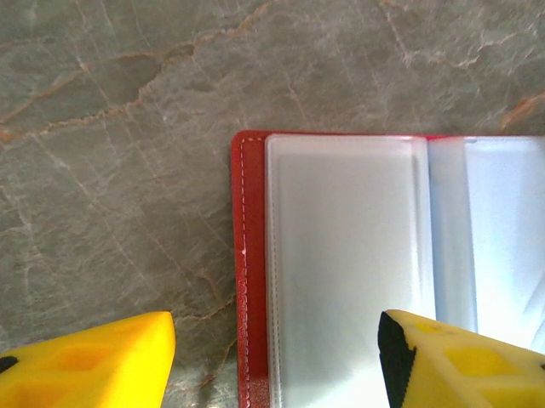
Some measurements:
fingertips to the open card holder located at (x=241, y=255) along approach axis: 2.2 centimetres
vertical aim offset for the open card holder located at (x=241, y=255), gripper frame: Up: 0.9 centimetres
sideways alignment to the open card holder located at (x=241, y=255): Left: 1.0 centimetres
